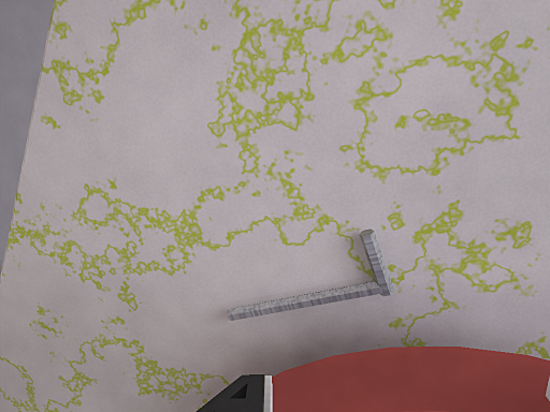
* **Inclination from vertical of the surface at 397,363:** 66°
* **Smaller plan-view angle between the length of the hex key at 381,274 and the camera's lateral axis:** 21°
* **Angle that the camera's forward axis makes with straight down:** 27°
